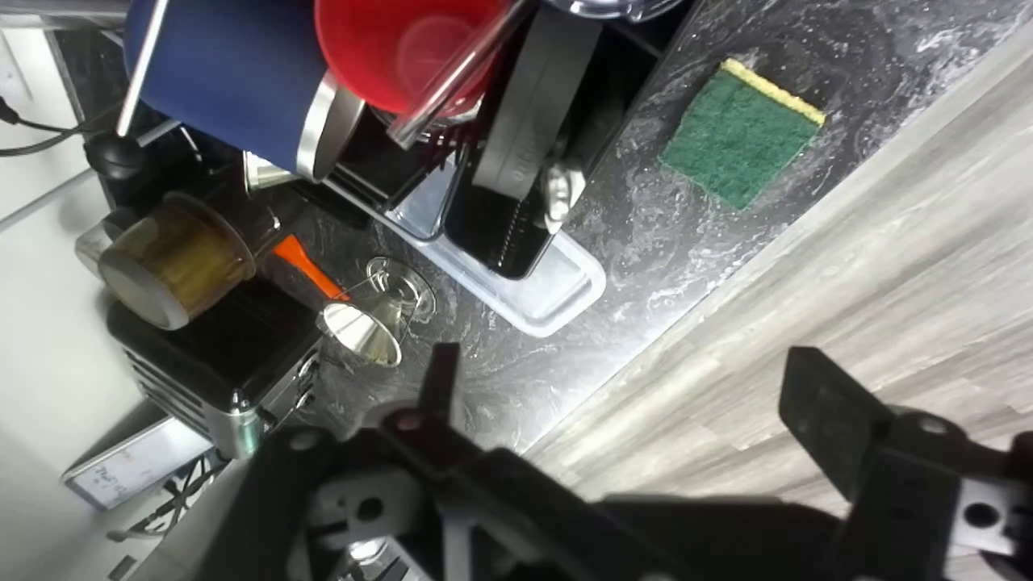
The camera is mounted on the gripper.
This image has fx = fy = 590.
[INFO] breadth of the green sponge: 72mm
